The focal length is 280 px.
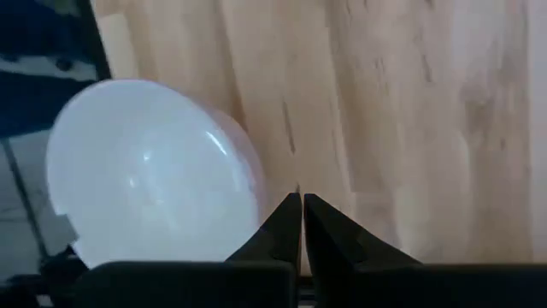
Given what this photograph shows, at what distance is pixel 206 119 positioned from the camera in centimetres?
17.6

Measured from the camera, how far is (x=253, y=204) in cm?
18.4

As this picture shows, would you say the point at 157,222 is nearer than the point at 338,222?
No

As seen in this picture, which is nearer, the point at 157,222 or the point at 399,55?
the point at 399,55

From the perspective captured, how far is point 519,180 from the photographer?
0.695 feet

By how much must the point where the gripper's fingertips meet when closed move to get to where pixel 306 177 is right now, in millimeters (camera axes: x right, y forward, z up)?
(19, 149, -1)

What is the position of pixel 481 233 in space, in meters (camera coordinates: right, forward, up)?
(0.172, 0.228, -0.064)

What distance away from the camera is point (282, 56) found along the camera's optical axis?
0.784 feet

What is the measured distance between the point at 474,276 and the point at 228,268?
0.031m

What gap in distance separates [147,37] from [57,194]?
0.164 meters

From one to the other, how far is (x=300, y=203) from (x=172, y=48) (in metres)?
0.234

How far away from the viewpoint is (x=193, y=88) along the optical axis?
0.883 feet

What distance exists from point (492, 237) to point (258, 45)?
254 mm

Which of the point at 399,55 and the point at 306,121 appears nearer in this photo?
the point at 399,55

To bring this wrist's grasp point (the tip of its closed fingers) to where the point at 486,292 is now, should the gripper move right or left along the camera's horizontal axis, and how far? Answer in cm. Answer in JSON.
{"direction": "right", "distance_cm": 1.7}

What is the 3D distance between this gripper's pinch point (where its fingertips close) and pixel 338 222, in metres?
0.031

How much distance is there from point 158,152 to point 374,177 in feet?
0.646

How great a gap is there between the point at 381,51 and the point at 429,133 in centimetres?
7.5

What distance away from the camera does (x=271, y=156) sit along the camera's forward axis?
0.264 metres

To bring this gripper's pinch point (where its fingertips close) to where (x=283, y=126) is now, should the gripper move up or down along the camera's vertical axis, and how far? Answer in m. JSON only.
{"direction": "up", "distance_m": 0.046}

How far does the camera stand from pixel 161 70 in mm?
274

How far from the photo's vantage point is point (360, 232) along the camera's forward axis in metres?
0.073

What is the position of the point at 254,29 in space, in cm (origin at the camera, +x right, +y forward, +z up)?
(-1.8, 24.0, 11.0)

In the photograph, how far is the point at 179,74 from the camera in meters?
0.270

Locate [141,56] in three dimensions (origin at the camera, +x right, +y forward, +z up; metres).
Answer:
(-0.133, 0.276, 0.100)

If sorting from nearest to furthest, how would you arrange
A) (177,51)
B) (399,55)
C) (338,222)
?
1. (338,222)
2. (399,55)
3. (177,51)

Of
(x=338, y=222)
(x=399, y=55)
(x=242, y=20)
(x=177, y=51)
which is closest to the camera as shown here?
(x=338, y=222)
